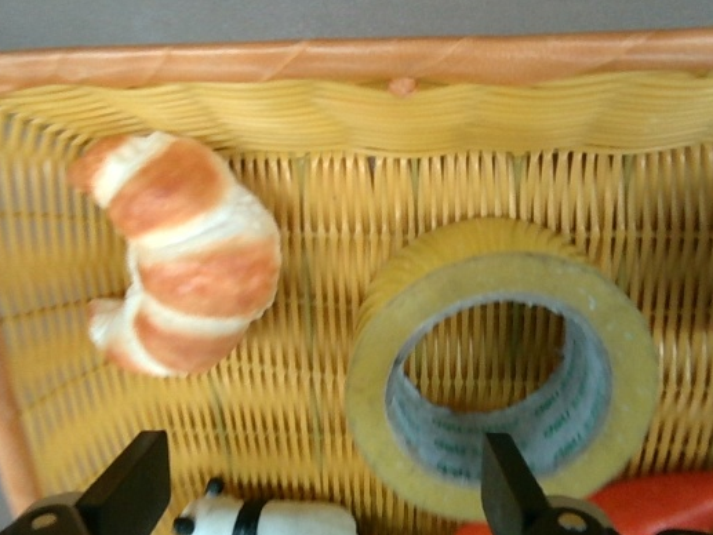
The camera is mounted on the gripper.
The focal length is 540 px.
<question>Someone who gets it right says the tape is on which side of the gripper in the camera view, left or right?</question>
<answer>right</answer>
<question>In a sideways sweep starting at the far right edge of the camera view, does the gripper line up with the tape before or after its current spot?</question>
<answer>before</answer>
